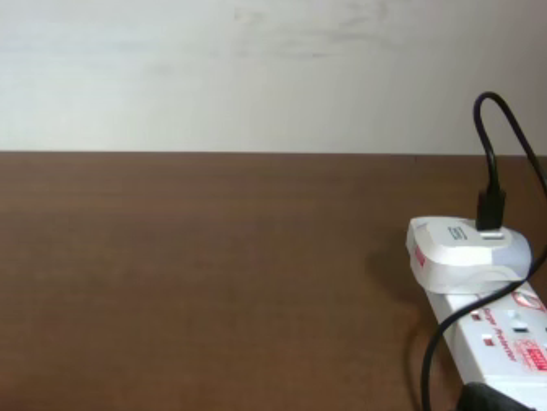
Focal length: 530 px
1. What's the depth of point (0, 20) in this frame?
The depth is 54.0 centimetres.
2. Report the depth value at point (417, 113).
Looks like 61.7 centimetres.
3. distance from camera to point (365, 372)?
Roughly 33.4 centimetres from the viewpoint.
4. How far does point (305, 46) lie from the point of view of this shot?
It's 57.4 centimetres away.
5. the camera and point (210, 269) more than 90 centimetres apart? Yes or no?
No
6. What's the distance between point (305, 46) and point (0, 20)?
Around 33.1 centimetres.
